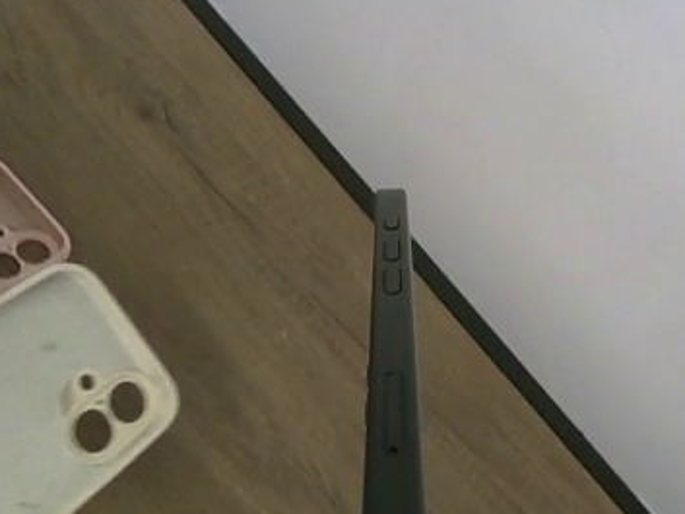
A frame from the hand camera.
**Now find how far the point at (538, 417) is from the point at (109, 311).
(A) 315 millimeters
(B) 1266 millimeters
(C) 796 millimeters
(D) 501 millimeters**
(A)

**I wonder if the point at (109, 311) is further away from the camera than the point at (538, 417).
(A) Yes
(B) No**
(B)

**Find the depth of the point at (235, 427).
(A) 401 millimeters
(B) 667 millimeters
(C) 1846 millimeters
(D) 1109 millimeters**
(A)

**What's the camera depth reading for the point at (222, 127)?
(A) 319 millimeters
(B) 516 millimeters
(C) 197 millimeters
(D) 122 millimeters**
(B)

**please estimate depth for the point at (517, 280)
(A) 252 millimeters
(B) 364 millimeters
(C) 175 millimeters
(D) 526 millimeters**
(D)

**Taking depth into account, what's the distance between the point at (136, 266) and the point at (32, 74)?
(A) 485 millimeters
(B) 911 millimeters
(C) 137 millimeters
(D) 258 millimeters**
(C)

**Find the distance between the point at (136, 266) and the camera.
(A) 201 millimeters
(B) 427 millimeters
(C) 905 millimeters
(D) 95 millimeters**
(B)

